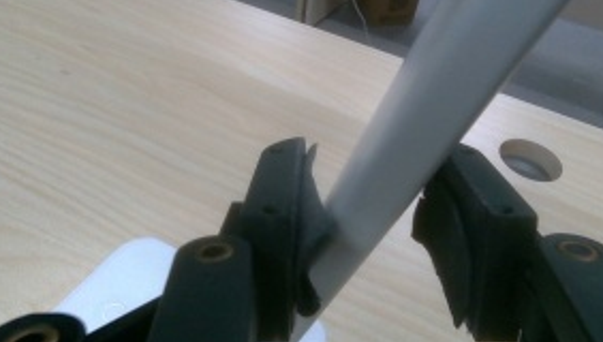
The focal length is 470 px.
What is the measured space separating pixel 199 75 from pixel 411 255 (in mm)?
234

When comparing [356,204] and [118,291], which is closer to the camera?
[356,204]

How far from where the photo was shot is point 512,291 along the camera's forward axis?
77 mm

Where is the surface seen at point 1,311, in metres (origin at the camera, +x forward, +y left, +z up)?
(0.238, 0.147, -0.068)

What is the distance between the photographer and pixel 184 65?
1.341 ft

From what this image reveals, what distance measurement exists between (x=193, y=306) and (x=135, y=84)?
35.4 cm

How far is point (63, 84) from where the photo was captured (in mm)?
372

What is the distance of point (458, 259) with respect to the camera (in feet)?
0.27

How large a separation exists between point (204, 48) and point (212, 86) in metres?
0.06

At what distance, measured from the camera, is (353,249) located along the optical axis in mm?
87

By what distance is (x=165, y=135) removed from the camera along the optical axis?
13.42 inches

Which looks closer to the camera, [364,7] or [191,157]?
[191,157]

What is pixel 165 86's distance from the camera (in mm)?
384

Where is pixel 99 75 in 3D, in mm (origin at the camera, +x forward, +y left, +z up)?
(386, 166, 79)

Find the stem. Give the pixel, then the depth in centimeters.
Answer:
(450,82), 6.2 centimeters

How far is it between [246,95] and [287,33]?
119 millimetres

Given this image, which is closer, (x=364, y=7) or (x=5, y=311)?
(x=5, y=311)

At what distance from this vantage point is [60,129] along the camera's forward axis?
1.101ft
